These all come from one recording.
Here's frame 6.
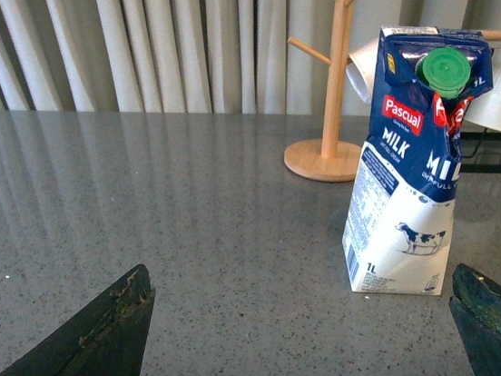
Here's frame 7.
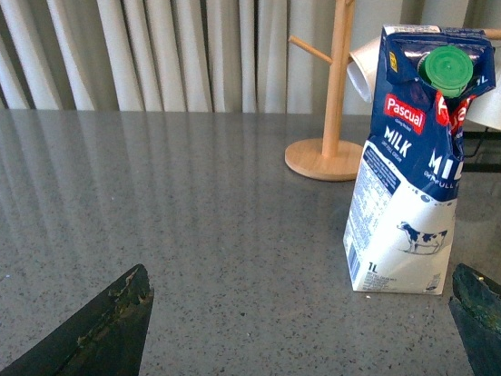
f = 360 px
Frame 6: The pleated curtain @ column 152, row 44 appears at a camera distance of 68 cm.
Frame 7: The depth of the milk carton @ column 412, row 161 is 24 cm.
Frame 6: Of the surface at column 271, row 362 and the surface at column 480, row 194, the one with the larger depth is the surface at column 480, row 194.
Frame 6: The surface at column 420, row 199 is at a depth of 23 cm.
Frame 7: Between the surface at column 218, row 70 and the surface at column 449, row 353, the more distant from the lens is the surface at column 218, row 70.
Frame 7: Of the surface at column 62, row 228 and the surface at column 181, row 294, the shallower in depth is the surface at column 181, row 294.
